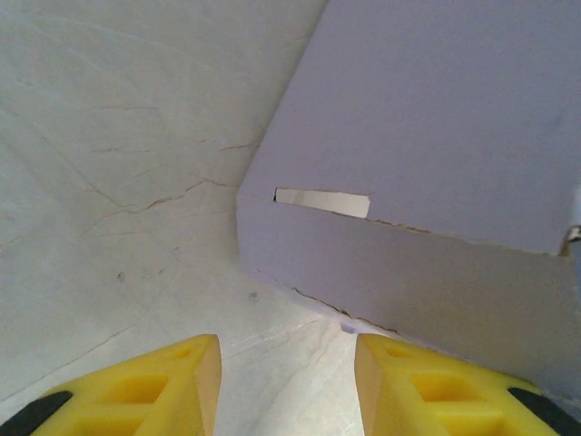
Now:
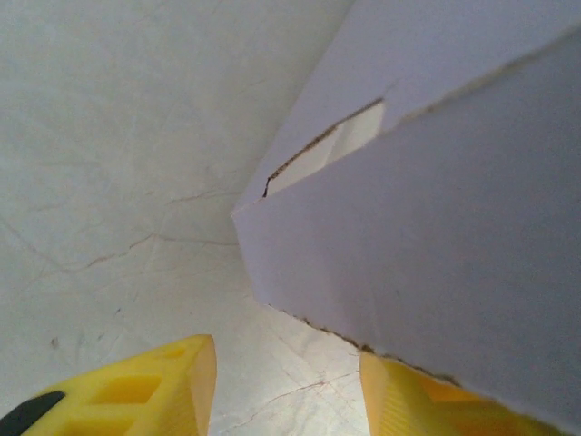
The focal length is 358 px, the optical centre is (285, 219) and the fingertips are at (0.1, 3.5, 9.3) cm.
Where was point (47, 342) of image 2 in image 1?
[114, 276]
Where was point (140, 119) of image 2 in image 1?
[194, 66]
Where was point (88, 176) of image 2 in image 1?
[146, 121]
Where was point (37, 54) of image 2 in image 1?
out of view
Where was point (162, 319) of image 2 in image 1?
[215, 257]
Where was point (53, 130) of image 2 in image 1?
[111, 71]
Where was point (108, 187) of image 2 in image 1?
[165, 132]
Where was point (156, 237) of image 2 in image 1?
[209, 182]
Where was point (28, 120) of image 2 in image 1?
[87, 59]
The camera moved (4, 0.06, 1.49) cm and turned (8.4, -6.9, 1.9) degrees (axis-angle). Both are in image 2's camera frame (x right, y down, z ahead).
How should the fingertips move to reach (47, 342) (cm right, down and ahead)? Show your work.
Match in image 1: (114, 276)
Lens distortion: small
Corrected for the turn = (114, 276) rotated by (-8.4, 6.9, -1.9) degrees = (162, 332)
Shift in x = 162 - 47 = 115 px
Pixels from centre = 162 - 285 = -123 px
Depth = (focal length · move right - pixels from centre · move ahead) / shift = (358 · 4 - (-123) · 1.49) / 115 = (1432 - (-183.27)) / 115 = 1615.27 / 115 = 14.0 cm
Right of the camera = (x - centre x) · depth / focal length = (47 - 285) · 14.0 / 358 = -9.3 cm
Down from the camera = (y - centre y) · depth / focal length = (342 - 219) · 14.0 / 358 = 4.8 cm
From the fingertips = (right, down, depth) - fingertips = (-9.3, 4.8, 14.0) - (0.1, 3.5, 9.3) = (-9.4, 1.3, 4.7) cm
Would the fingertips close on that exact spot? no
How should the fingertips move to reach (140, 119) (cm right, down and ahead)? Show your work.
Match in image 1: (194, 66)
Lens distortion: small
Corrected for the turn = (194, 66) rotated by (-8.4, 6.9, -1.9) degrees = (238, 130)
Shift in x = 238 - 140 = 98 px
Pixels from centre = 238 - 285 = -47 px
Depth = (focal length · move right - pixels from centre · move ahead) / shift = (358 · 4 - (-47) · 1.49) / 98 = (1432 - (-70.03)) / 98 = 1502.03 / 98 = 15.3 cm
Right of the camera = (x - centre x) · depth / focal length = (140 - 285) · 15.3 / 358 = -6.2 cm
Down from the camera = (y - centre y) · depth / focal length = (119 - 219) · 15.3 / 358 = -4.3 cm
From the fingertips = (right, down, depth) - fingertips = (-6.2, -4.3, 15.3) - (0.1, 3.5, 9.3) = (-6.3, -7.8, 6.0) cm
Would the fingertips close on that exact spot? no
